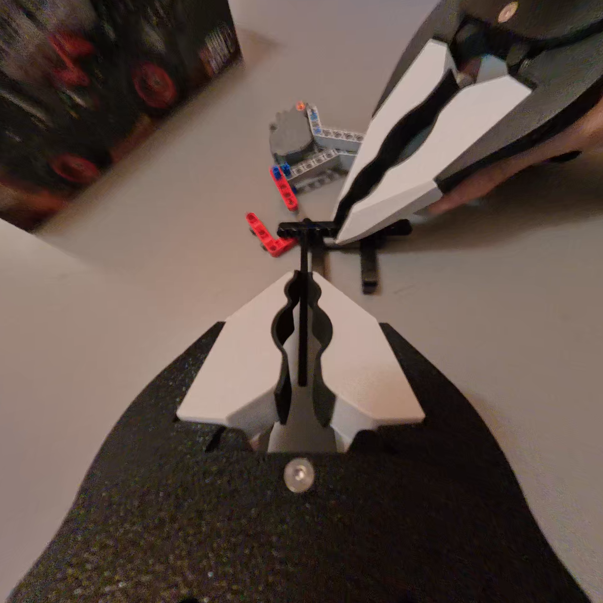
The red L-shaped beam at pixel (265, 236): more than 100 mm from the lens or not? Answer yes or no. Yes
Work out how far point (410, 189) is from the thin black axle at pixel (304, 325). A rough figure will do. ~89 mm
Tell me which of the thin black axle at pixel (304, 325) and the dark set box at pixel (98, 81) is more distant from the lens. The dark set box
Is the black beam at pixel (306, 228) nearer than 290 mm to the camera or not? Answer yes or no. Yes
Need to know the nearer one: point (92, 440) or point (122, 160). Point (92, 440)
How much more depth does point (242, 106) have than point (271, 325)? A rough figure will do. ~142 mm
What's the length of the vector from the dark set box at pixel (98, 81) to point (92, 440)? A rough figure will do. ~253 mm
